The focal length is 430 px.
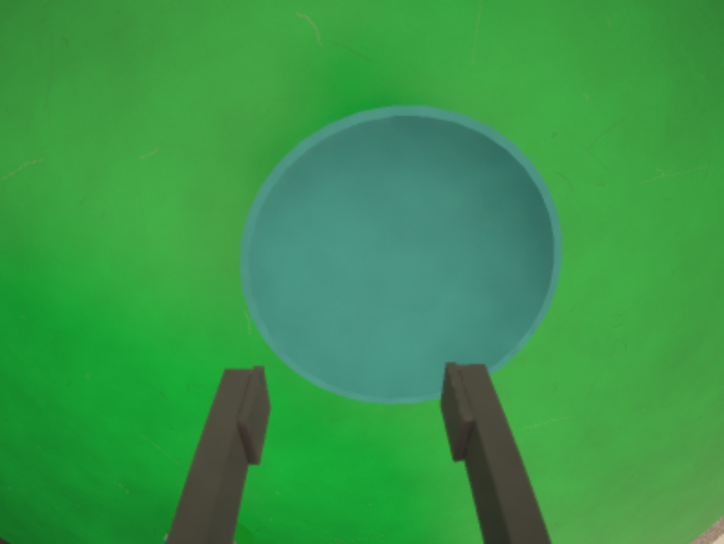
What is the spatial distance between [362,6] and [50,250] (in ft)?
0.533

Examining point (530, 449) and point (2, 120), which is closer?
point (2, 120)

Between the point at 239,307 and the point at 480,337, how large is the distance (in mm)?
97

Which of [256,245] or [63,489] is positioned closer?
[256,245]

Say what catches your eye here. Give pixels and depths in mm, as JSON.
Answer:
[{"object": "bowl", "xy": [399, 252], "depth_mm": 156}]

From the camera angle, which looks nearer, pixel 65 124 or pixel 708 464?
pixel 65 124

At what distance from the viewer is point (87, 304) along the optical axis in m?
0.167

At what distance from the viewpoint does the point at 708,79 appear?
0.129 metres

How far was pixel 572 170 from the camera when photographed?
148 millimetres

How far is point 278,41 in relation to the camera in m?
0.127

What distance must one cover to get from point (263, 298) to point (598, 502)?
279mm

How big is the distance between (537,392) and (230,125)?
18.1 centimetres

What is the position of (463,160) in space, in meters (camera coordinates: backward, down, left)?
(-0.136, -0.037, -0.034)

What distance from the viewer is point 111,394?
0.622 ft

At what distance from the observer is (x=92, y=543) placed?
26.7 centimetres

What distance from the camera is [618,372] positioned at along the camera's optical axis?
0.192 meters

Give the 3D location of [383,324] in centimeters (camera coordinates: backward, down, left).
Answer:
(-16.8, 2.1, -0.8)

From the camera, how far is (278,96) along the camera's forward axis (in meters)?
0.135
